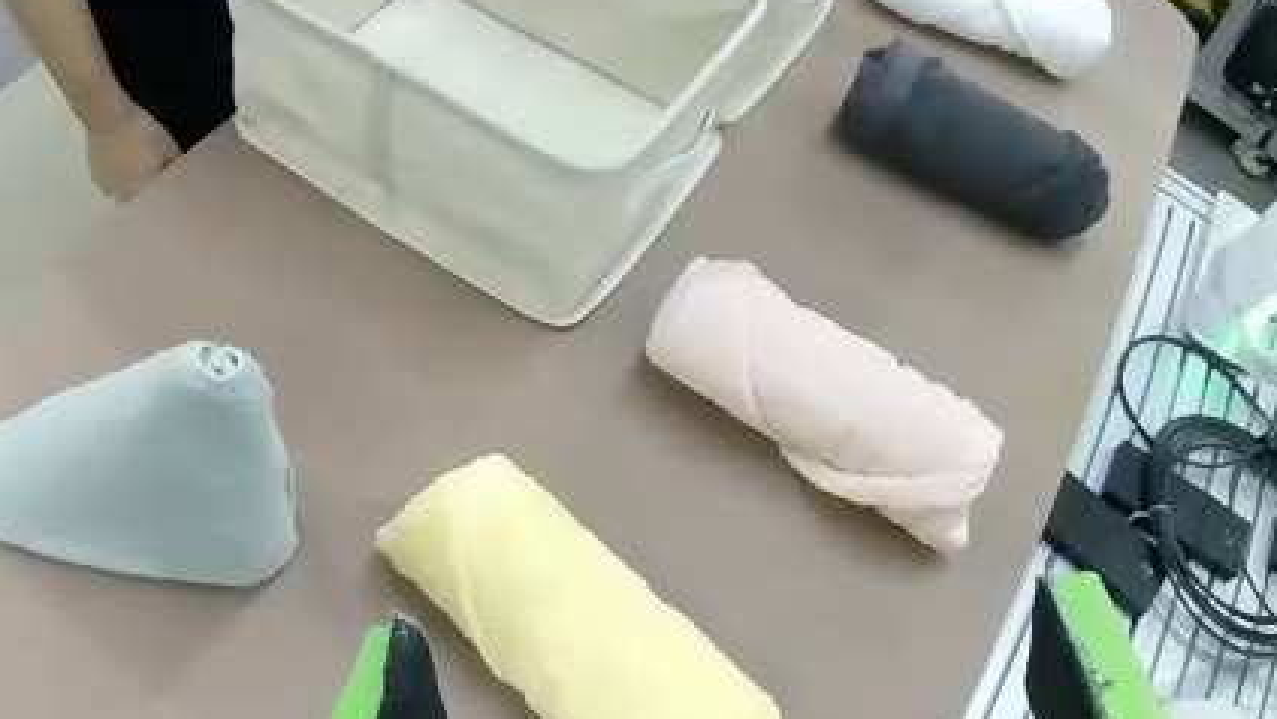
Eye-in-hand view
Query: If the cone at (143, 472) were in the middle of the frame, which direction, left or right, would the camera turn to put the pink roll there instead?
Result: right
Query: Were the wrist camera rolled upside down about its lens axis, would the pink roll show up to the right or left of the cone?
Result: left
